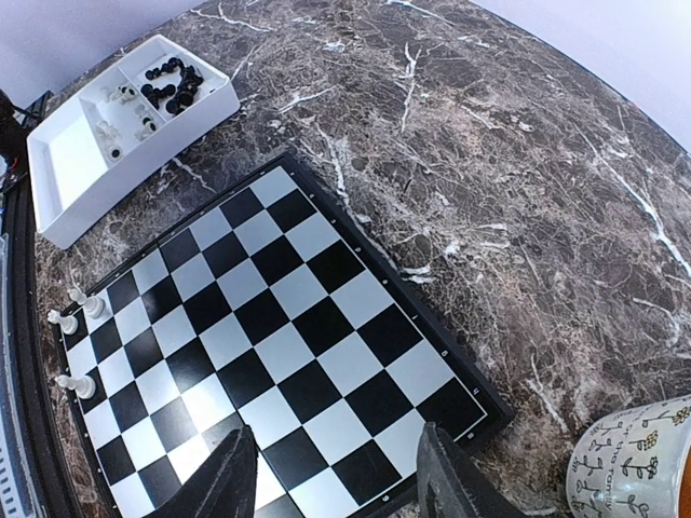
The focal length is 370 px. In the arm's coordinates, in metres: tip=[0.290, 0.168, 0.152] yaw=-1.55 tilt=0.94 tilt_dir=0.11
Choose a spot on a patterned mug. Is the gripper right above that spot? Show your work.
Patterned mug: pixel (627, 463)
Going straight down, the gripper lands at: (363, 443)
Gap right in the image ~ 0.133 m
Gap up in the image ~ -0.030 m
Image right, in the arm's axes = (cos(yaw), sin(yaw)) = (cos(-1.55), sin(-1.55)) = (0.021, -1.000)
Image up, in the arm's axes = (-sin(yaw), cos(yaw)) = (1.000, 0.021)
Move = gap right * image right + gap up * image up = 0.133 * (0.021, -1.000) + (-0.030) * (1.000, 0.021) = (-0.027, -0.134) m
Target = tip + move = (0.290, 0.168) + (-0.027, -0.134) = (0.263, 0.034) m
Distance to move = sqrt((-0.027)**2 + (-0.134)**2) = 0.137 m
Lined up (within 0.02 m)? 0.137 >= 0.02, so no
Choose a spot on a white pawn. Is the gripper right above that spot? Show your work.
White pawn: pixel (68, 323)
Going straight down, the gripper lands at: (363, 443)
Gap right in the image ~ -0.254 m
Gap up in the image ~ 0.078 m
Image right, in the arm's axes = (cos(yaw), sin(yaw)) = (cos(-1.55), sin(-1.55)) = (0.021, -1.000)
Image up, in the arm's axes = (-sin(yaw), cos(yaw)) = (1.000, 0.021)
Move = gap right * image right + gap up * image up = -0.254 * (0.021, -1.000) + 0.078 * (1.000, 0.021) = (0.073, 0.256) m
Target = tip + move = (0.290, 0.168) + (0.073, 0.256) = (0.363, 0.424) m
Distance to move = sqrt(0.073**2 + 0.256**2) = 0.266 m
Lined up (within 0.02 m)? 0.266 >= 0.02, so no
